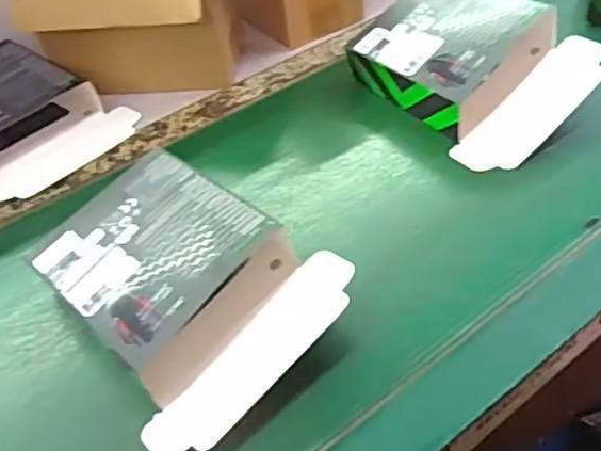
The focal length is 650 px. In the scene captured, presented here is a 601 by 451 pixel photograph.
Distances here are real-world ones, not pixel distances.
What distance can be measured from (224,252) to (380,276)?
15.7cm

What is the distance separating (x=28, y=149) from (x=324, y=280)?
45.6cm

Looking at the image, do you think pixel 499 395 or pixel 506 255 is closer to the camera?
pixel 499 395

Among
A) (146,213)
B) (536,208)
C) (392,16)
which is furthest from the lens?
(392,16)

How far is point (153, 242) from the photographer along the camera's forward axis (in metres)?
0.547

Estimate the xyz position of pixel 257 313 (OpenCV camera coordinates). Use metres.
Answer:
(-0.036, 0.073, 0.539)

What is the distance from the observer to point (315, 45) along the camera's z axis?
883 mm

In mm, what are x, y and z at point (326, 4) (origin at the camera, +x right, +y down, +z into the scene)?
(36, -301, 876)

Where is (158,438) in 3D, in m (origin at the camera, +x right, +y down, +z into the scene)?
(-0.105, 0.157, 0.484)

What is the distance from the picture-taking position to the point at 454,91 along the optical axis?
2.252 ft

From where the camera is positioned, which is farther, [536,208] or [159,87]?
[159,87]

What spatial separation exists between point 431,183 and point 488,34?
0.176 metres

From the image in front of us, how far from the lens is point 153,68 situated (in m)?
0.775

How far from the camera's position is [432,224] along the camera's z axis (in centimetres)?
64.3

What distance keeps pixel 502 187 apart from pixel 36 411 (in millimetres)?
478

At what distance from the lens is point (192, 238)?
20.99 inches

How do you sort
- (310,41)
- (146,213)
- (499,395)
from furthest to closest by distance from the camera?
(310,41) → (146,213) → (499,395)

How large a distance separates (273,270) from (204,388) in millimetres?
115

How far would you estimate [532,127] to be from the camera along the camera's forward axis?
67.9cm

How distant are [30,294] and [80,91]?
33.8 cm

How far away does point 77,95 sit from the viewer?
33.43 inches

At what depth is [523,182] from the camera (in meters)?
0.654

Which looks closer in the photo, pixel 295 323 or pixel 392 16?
pixel 295 323
